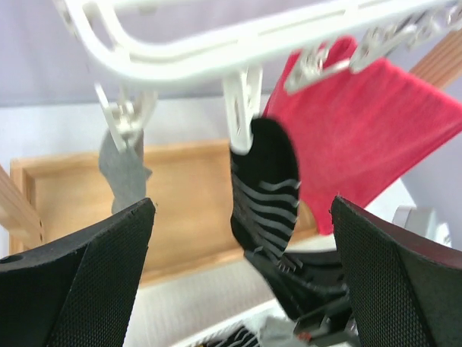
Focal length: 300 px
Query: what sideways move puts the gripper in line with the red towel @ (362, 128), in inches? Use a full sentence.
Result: For the fingers to line up with the red towel @ (362, 128), the hand should shift 6.9 inches to the right.
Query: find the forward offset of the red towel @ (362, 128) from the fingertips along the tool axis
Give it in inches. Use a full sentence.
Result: The fingertips would draw level with the red towel @ (362, 128) after a forward move of 9.3 inches.
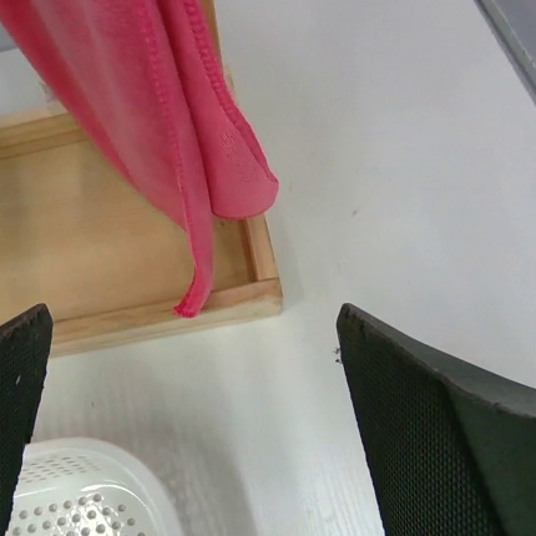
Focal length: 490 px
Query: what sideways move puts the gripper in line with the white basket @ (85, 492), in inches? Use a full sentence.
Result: For the fingers to line up with the white basket @ (85, 492), the hand should shift 3.4 inches to the left.
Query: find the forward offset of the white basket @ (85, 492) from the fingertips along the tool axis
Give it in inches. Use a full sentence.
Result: The fingertips would draw level with the white basket @ (85, 492) after a forward move of 0.7 inches.
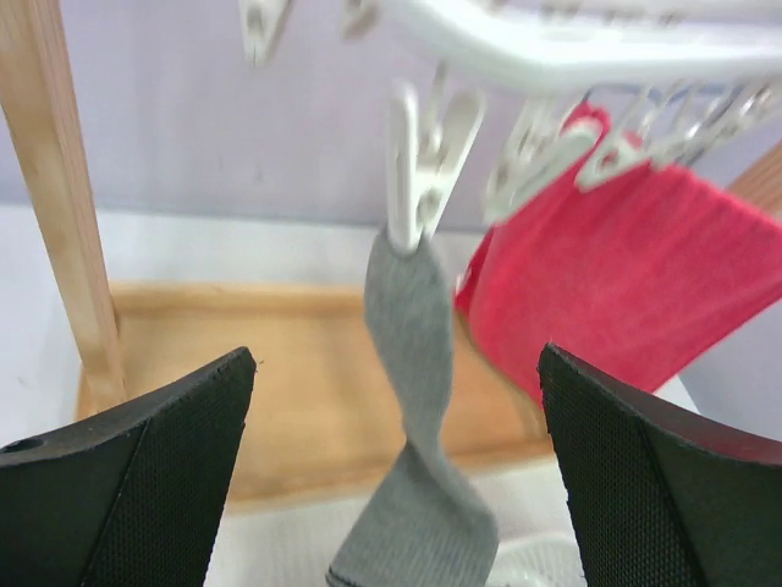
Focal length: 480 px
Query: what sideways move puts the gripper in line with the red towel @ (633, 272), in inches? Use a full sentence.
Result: For the fingers to line up with the red towel @ (633, 272), the hand should shift 8.9 inches to the right.
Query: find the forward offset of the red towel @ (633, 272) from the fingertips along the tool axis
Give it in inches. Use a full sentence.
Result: The fingertips would draw level with the red towel @ (633, 272) after a forward move of 8.9 inches.
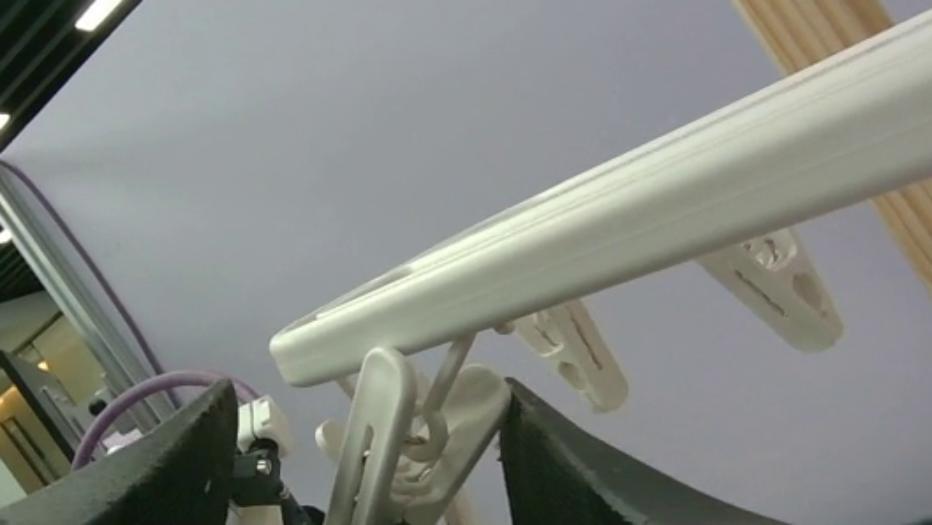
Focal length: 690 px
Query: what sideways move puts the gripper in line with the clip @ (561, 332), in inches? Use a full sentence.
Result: For the fingers to line up with the clip @ (561, 332), the hand should shift 2.2 inches to the right.
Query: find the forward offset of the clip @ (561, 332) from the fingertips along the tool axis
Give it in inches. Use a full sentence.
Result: The fingertips would draw level with the clip @ (561, 332) after a forward move of 1.5 inches.
